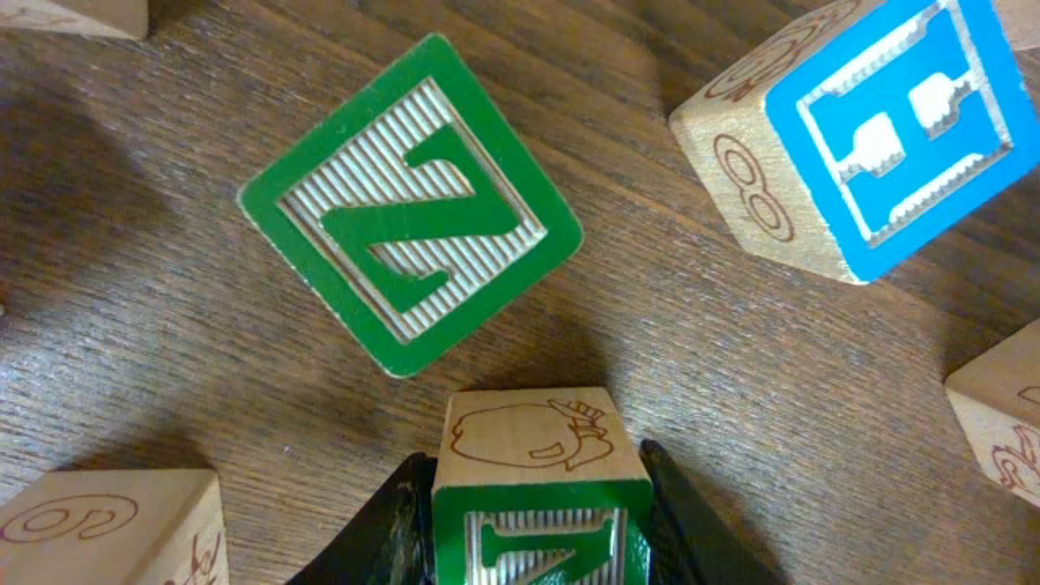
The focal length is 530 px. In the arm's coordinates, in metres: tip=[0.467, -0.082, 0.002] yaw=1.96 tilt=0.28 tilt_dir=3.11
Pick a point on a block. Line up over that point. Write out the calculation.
Block: pixel (862, 132)
Where the gripper would land: (515, 480)
Gap right in the picture ≈ 0.040 m
Gap up in the picture ≈ 0.059 m
Picture right, in the arm's axes = (cos(yaw), sin(yaw)) = (cos(1.96), sin(1.96)) = (-0.379, 0.925)
Picture up, in the arm's axes = (-sin(yaw), cos(yaw)) = (-0.925, -0.379)
Move = gap right × picture right + gap up × picture up = 0.040 × (-0.379, 0.925) + 0.059 × (-0.925, -0.379) = (-0.070, 0.015) m
Goal = tip + move = (0.467, -0.082) + (-0.070, 0.015) = (0.397, -0.067) m
Distance to move = √((-0.070)² + 0.015²) = 0.072 m
Already lined up (within 0.02 m)? 0.072 ≥ 0.02, so no
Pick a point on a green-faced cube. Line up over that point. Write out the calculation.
Green-faced cube: pixel (410, 210)
Where the gripper would land: (515, 480)
Gap right in the picture ≈ -0.016 m
Gap up in the picture ≈ 0.049 m
Picture right, in the arm's axes = (cos(yaw), sin(yaw)) = (cos(1.96), sin(1.96)) = (-0.379, 0.925)
Picture up, in the arm's axes = (-sin(yaw), cos(yaw)) = (-0.925, -0.379)
Move = gap right × picture right + gap up × picture up = -0.016 × (-0.379, 0.925) + 0.049 × (-0.925, -0.379) = (-0.039, -0.033) m
Goal = tip + move = (0.467, -0.082) + (-0.039, -0.033) = (0.428, -0.115) m
Distance to move = √((-0.039)² + (-0.033)²) = 0.051 m
Already lined up (within 0.02 m)? 0.051 ≥ 0.02, so no
